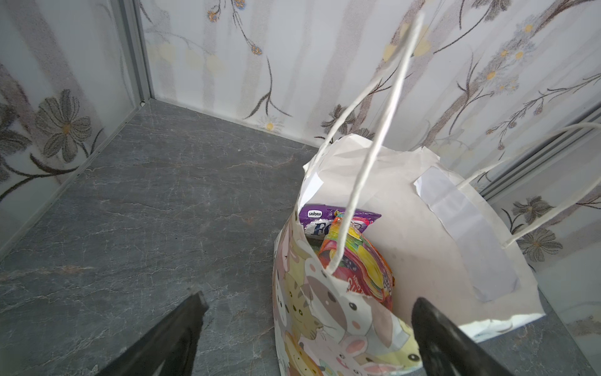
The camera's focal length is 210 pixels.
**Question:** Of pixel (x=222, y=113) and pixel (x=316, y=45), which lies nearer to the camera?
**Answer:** It looks like pixel (x=316, y=45) is nearer.

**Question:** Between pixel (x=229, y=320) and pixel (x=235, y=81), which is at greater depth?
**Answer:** I think pixel (x=235, y=81).

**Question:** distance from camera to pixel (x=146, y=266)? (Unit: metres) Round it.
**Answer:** Estimated at 0.30 m.

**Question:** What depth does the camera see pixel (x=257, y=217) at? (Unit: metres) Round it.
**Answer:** Estimated at 0.41 m.

